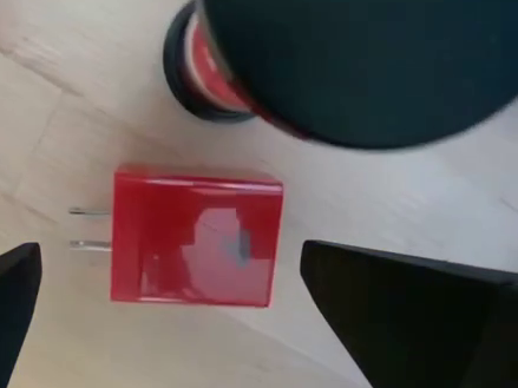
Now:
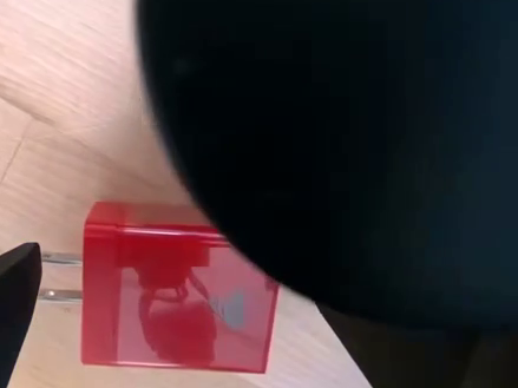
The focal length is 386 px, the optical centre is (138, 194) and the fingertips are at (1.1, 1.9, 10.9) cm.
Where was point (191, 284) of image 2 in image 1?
[203, 227]
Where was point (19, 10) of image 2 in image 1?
out of view
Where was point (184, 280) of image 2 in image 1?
[196, 225]
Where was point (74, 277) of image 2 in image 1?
[104, 226]
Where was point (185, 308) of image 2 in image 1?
[197, 250]
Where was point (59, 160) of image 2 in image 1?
[87, 129]
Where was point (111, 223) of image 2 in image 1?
[137, 176]
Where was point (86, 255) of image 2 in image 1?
[116, 204]
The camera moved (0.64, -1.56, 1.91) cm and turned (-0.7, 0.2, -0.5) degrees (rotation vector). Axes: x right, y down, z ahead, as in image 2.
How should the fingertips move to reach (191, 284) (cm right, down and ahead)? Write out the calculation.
In image 1: (203, 227)
Lens distortion: small
With the camera's turn undone = (203, 227) rotated by (0.7, -0.2, 0.5) degrees = (201, 223)
Shift in y = 223 - 284 = -61 px
Pixels from centre = 223 - 194 = 29 px
Depth = (focal length · move down - pixels from centre · move ahead) / shift = (386 · (-1.56) - 29 · 1.91) / (-61) = (-602.16 - 55.39) / (-61) = -657.55 / (-61) = 10.8 cm
Right of the camera = (x - centre x) · depth / focal length = (191 - 138) · 10.8 / 386 = 1.5 cm
Down from the camera = (y - centre y) · depth / focal length = (284 - 194) · 10.8 / 386 = 2.5 cm
From the fingertips = (right, down, depth) - fingertips = (1.5, 2.5, 10.8) - (1.1, 1.9, 10.9) = (0.4, 0.6, -0.1) cm
Between the fingers? yes
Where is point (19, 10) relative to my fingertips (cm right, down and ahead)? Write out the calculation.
In image 1: out of view, so can't triangulate
Depth by eye ≈ 11.7 cm
Right of the camera = (x - centre x) · depth / focal length = (19 - 138) · 11.7 / 386 = -3.6 cm
Down from the camera = (y - centre y) · depth / focal length = (10 - 194) · 11.7 / 386 = -5.6 cm
From the fingertips = (right, down, depth) - fingertips = (-3.6, -5.6, 11.7) - (1.1, 1.9, 10.9) = (-4.7, -7.5, 0.8) cm
Between the fingers? no
